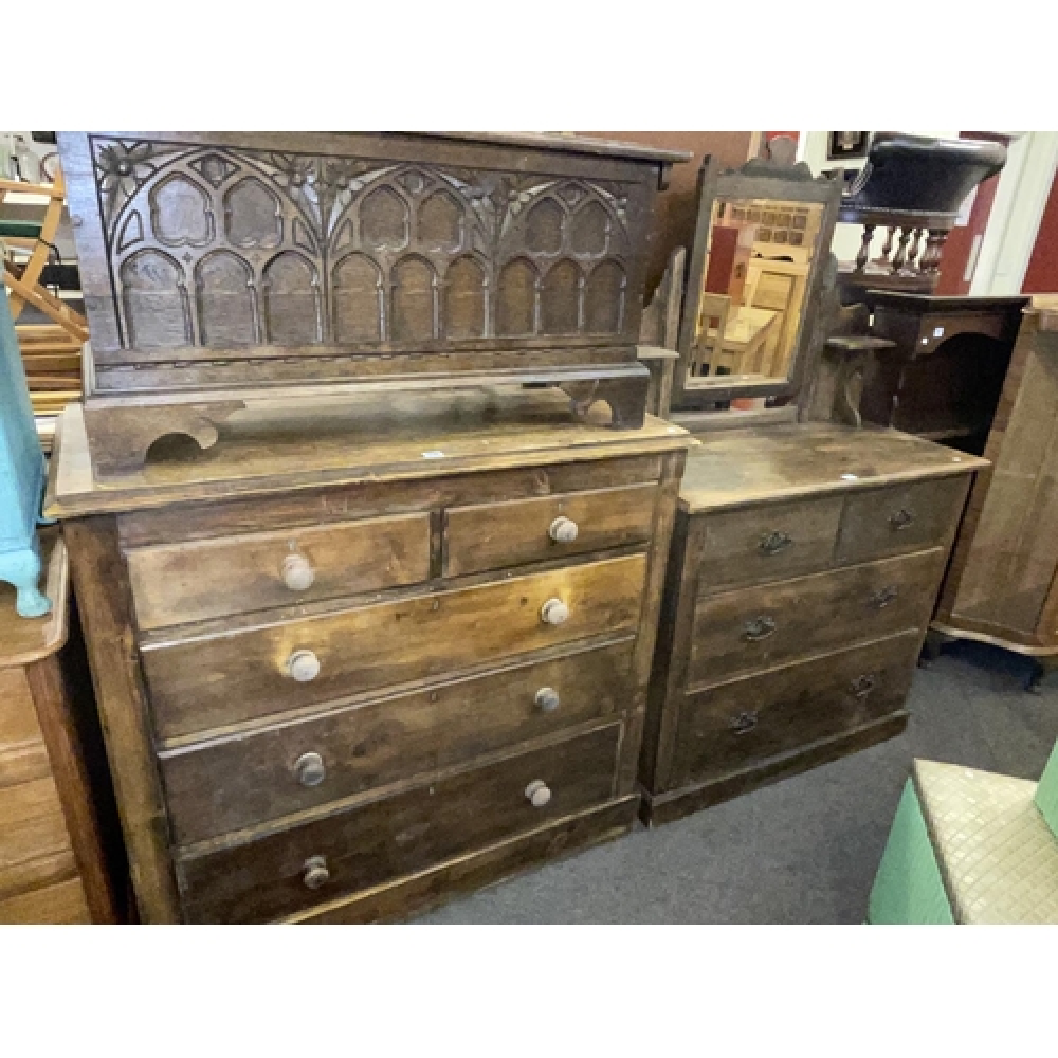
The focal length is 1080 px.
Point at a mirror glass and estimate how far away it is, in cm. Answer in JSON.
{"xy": [754, 290], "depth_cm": 249.3}
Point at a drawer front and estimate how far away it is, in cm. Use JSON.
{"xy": [384, 644], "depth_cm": 192.3}
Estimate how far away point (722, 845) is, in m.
2.45
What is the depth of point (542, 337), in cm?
193.9
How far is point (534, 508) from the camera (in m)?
1.96
